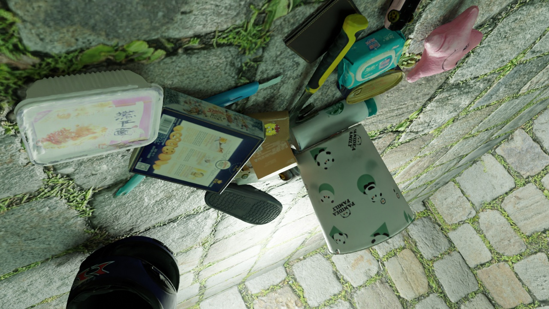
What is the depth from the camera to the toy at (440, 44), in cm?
85.3
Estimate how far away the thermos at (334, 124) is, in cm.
92.0
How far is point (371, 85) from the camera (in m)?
0.828
